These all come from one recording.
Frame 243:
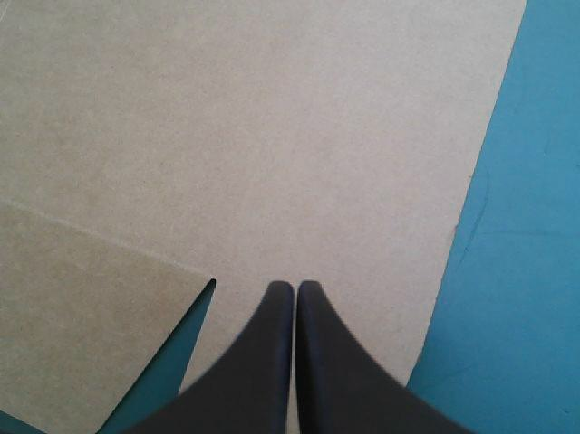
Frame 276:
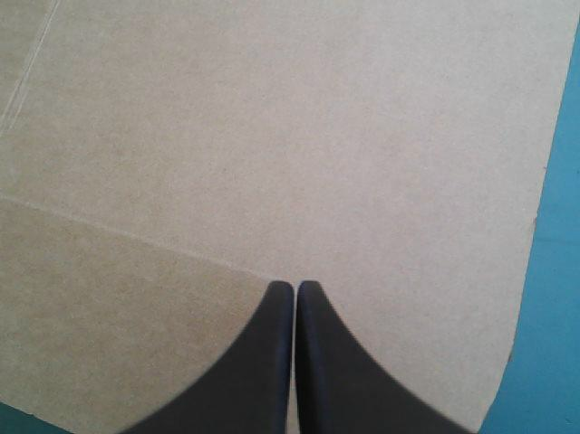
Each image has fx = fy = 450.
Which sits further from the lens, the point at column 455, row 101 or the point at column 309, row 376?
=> the point at column 455, row 101
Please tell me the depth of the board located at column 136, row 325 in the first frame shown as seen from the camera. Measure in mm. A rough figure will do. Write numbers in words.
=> two hundred nineteen millimetres
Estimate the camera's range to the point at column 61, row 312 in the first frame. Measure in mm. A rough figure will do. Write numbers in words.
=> two hundred twenty-four millimetres
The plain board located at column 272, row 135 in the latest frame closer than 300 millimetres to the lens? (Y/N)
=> Y
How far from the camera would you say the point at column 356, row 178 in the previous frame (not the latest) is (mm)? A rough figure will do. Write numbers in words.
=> two hundred twenty-two millimetres
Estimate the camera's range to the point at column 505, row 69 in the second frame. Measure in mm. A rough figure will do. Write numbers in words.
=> two hundred twenty-six millimetres
